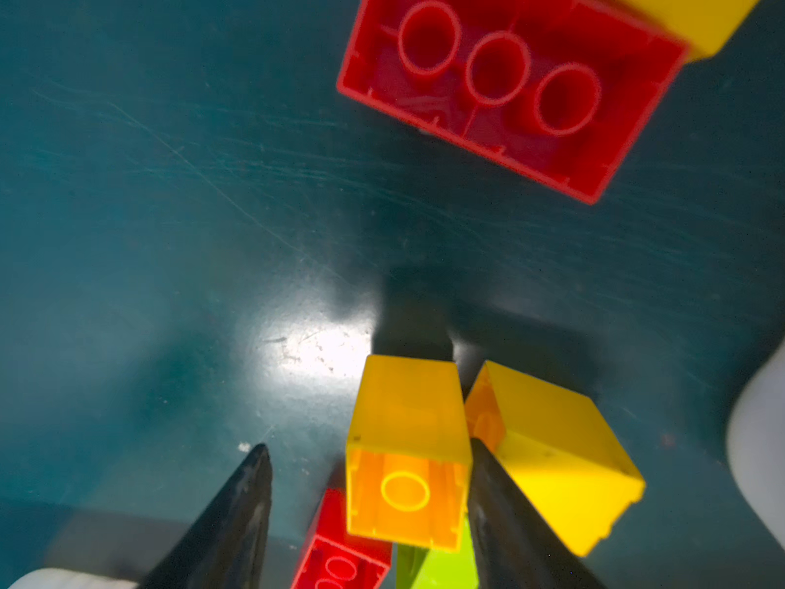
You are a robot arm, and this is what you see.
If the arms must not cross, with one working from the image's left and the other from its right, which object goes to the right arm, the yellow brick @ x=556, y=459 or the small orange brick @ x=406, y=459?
the yellow brick
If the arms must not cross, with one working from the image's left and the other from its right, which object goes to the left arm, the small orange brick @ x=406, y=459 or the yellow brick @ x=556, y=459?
the small orange brick
